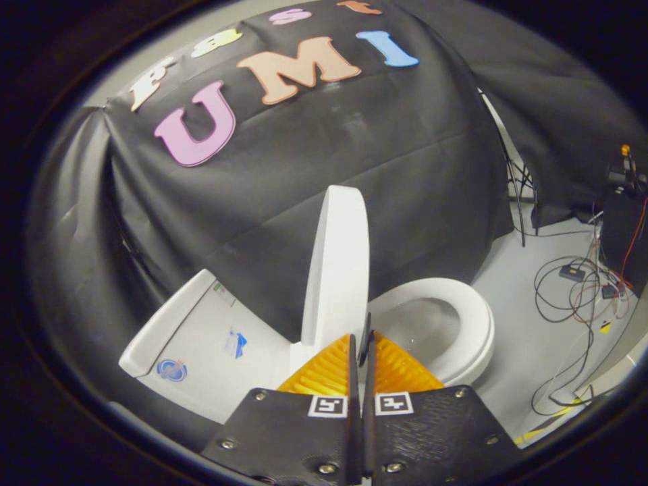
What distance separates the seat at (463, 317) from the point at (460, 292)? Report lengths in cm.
6.1 cm
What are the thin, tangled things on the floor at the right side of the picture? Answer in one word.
Cables
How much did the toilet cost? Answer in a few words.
Can't tell from the photo
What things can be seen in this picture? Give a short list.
Toilet, gripper, colorful letters, black sheeting, cables
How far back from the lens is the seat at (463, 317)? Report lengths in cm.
29.8 cm
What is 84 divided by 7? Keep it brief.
It's 12
